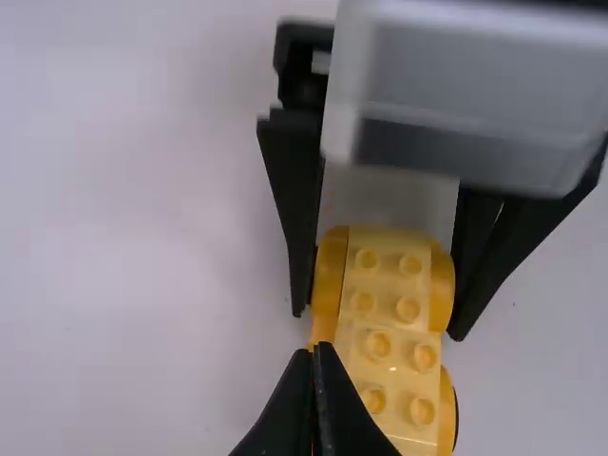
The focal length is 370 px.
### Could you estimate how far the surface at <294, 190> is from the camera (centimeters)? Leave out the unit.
11.9

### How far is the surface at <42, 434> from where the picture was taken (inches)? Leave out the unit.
5.8

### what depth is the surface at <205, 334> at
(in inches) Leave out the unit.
6.5

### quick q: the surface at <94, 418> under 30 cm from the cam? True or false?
true

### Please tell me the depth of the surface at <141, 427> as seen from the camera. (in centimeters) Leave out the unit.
14.9

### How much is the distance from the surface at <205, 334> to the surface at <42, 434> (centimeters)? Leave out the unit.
7.2

